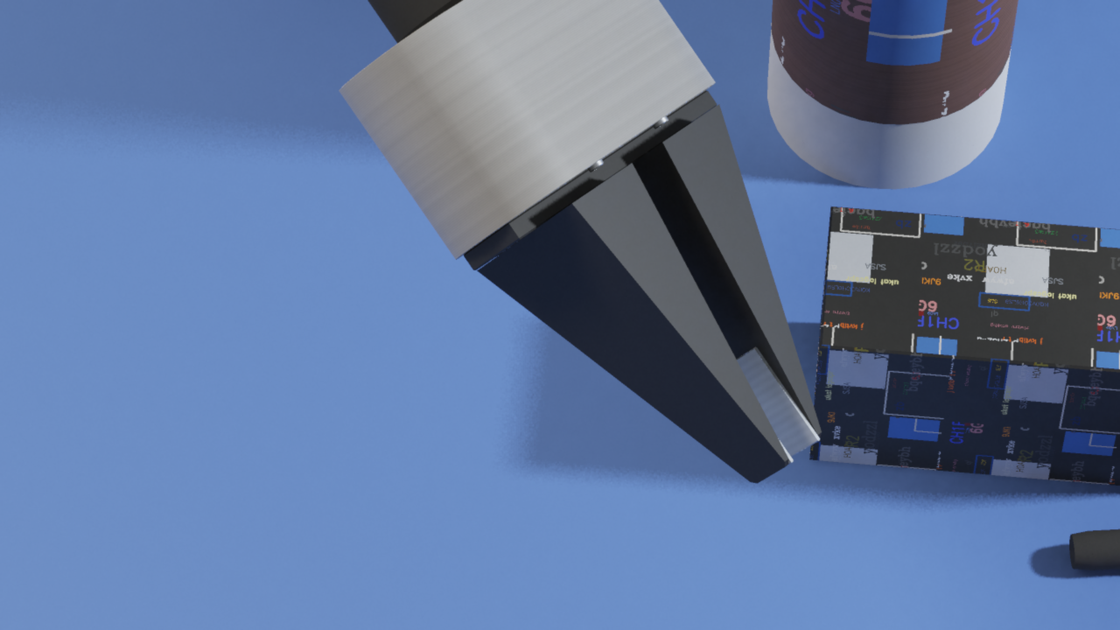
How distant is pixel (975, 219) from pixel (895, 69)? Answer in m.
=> Approximately 0.07 m.
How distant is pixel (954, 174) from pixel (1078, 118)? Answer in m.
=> Approximately 0.05 m.
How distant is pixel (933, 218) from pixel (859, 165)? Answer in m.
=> Approximately 0.09 m.
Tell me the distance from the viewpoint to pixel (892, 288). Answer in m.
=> About 1.37 m.
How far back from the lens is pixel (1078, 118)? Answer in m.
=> Roughly 1.50 m from the viewpoint.
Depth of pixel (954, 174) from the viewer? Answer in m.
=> It's 1.48 m away.
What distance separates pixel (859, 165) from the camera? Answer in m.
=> Around 1.47 m.
